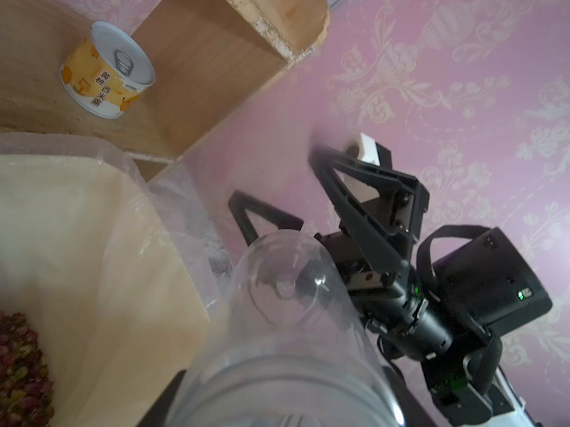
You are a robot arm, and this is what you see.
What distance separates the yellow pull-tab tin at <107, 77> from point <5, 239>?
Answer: Roughly 0.172 m.
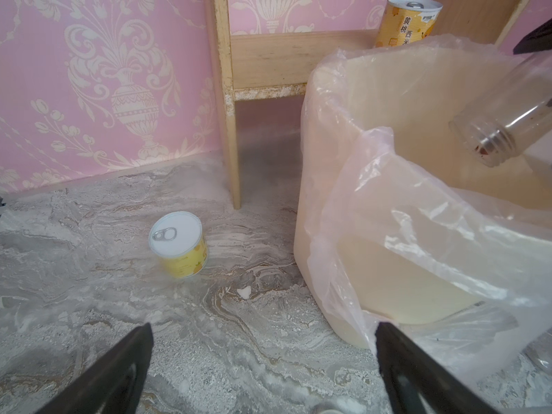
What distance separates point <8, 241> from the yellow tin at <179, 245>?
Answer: Roughly 0.317 m.
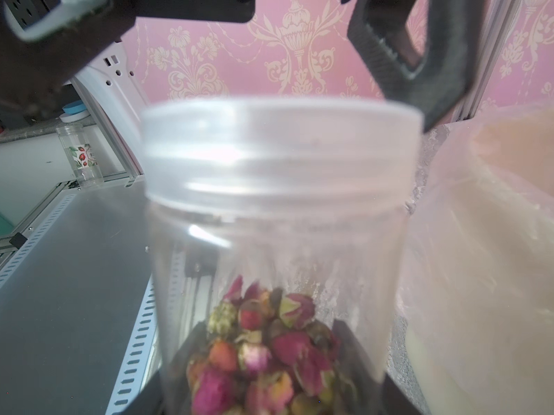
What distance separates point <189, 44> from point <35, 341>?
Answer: Roughly 0.633 m.
